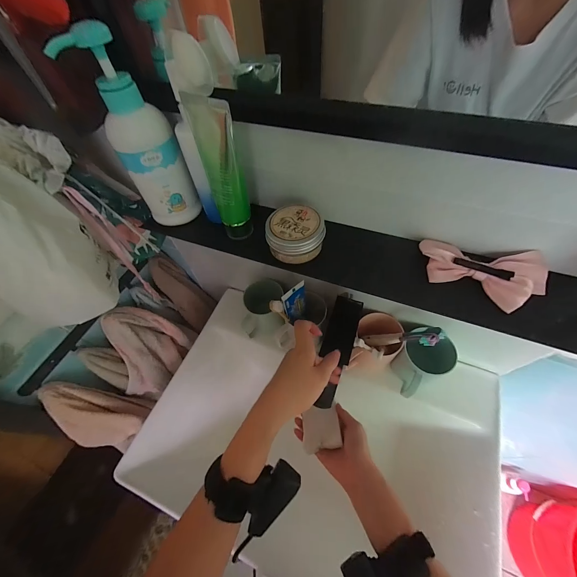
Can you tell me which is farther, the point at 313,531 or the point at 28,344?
the point at 313,531

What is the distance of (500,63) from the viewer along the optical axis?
0.471 meters

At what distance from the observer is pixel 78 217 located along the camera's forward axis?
37.1 centimetres

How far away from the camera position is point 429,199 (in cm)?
27.5

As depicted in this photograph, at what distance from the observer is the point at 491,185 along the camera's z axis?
235mm

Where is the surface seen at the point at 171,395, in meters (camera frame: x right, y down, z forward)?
(-0.246, 0.225, 0.547)

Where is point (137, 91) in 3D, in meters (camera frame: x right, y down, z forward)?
(-0.156, -0.204, 0.270)

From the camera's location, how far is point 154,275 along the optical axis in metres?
0.636

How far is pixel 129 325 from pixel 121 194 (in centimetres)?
28.6

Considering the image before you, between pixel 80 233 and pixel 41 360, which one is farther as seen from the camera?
pixel 41 360

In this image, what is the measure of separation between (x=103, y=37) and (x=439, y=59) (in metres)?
0.587

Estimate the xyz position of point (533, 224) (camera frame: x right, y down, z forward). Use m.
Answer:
(0.232, -0.061, 0.247)

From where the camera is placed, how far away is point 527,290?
0.264 meters

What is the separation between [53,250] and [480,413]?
2.302 ft

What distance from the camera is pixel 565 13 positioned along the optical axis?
1.343ft

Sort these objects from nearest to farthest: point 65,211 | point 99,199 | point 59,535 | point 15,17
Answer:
point 15,17 < point 65,211 < point 99,199 < point 59,535

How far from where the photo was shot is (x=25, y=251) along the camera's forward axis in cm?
30.8

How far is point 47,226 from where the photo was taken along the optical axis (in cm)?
32.3

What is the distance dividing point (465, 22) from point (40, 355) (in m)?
0.961

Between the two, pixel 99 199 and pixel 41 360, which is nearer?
pixel 99 199

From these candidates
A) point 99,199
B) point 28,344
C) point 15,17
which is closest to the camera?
point 15,17

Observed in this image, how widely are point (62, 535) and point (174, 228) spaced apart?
1541 mm

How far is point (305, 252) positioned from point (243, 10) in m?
1.351
